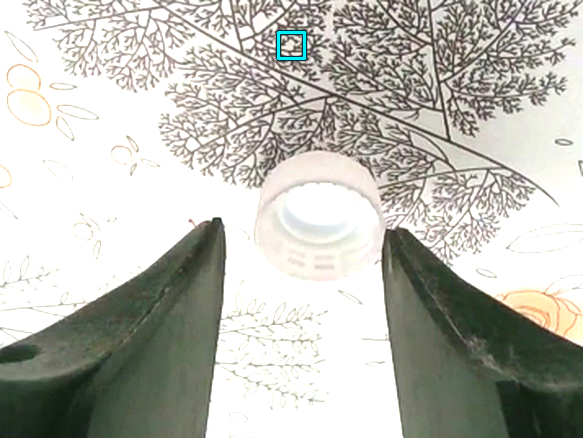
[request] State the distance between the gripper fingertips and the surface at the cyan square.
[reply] Around 4.4 cm to the surface at the cyan square.
